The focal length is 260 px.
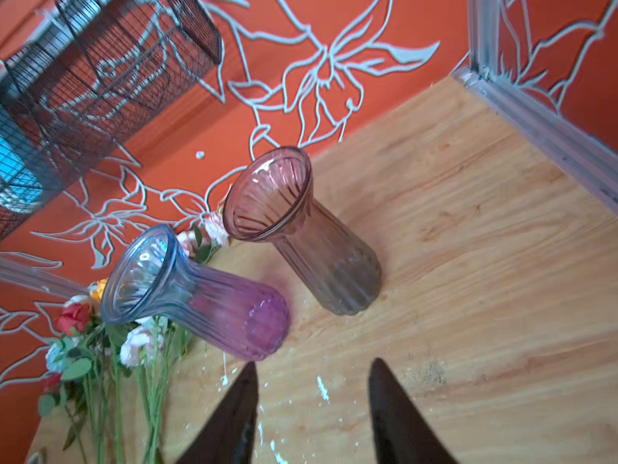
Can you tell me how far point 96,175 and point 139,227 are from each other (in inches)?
6.20

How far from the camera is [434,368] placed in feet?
0.95

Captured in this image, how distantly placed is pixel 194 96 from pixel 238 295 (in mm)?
388

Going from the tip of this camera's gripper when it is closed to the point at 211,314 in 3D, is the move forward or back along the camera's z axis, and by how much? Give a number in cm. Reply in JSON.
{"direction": "forward", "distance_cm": 21.9}

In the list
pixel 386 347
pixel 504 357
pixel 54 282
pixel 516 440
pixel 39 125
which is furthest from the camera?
pixel 54 282

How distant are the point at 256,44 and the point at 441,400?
22.04 inches

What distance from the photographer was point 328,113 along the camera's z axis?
553 millimetres

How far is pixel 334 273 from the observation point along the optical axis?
29.7cm

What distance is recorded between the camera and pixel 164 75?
425 mm

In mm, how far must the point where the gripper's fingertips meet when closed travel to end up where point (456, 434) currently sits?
253

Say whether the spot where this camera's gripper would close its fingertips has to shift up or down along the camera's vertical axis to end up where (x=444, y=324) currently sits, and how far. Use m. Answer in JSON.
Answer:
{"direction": "down", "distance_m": 0.053}

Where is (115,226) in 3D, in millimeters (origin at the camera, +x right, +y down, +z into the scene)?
(-505, -13, 694)

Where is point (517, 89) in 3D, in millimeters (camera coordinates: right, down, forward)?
(351, -222, 420)

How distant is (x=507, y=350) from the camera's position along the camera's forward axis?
26.4 cm

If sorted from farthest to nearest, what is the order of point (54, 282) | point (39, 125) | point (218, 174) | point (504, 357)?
point (54, 282) → point (218, 174) → point (39, 125) → point (504, 357)

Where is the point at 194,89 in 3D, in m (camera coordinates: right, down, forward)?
(-0.220, -0.256, 0.502)

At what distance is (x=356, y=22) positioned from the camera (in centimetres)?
44.7

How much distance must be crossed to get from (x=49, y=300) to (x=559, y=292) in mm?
1143

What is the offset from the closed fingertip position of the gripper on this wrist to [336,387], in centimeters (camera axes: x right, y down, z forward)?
(3.2, 13.5, 23.7)

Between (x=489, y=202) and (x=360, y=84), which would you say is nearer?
(x=489, y=202)

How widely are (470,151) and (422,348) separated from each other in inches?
11.23

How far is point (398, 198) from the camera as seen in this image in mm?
419

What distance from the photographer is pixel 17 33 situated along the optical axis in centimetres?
39.6

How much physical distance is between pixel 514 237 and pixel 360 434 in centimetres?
28.2

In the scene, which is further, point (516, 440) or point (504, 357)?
point (504, 357)

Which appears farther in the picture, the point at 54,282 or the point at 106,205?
the point at 54,282

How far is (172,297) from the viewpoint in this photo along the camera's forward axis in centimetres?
26.5
